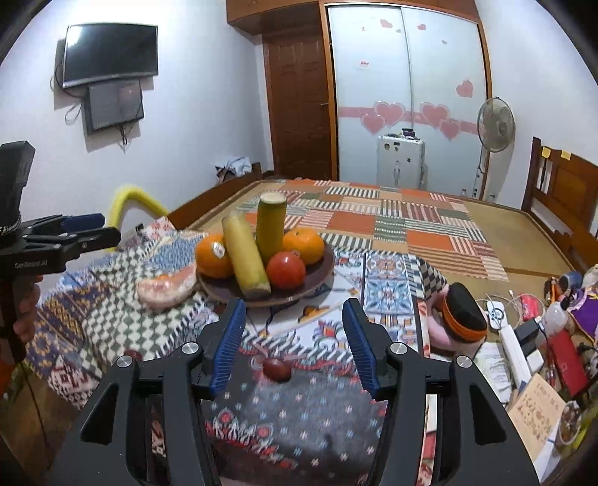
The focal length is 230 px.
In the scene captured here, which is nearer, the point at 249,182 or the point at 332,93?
the point at 249,182

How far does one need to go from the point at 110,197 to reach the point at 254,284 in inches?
52.59

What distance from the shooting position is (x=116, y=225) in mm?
1079

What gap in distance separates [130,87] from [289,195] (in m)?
1.222

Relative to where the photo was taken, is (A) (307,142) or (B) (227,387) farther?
(A) (307,142)

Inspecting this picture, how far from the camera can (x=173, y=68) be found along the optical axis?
46.91 inches

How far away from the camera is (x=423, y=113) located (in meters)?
1.526

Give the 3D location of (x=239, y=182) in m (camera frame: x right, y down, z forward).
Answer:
(-0.313, -0.384, 1.306)

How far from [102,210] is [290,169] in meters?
2.319

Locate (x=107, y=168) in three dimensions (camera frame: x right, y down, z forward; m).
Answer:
(-1.079, -0.468, 0.970)

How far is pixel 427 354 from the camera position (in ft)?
0.635

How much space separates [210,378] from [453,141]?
2.293m

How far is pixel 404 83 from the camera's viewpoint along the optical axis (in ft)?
4.756

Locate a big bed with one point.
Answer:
(505,224)

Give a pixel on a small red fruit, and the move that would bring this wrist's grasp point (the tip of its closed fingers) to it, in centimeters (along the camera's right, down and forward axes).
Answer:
(277,369), offset (-1.5, 7.4, 6.1)

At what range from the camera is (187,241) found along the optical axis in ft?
1.524

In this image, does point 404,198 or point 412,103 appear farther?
point 412,103

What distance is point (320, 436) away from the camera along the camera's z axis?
141 millimetres

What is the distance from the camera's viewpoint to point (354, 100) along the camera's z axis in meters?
1.713

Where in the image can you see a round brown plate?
[321, 275]
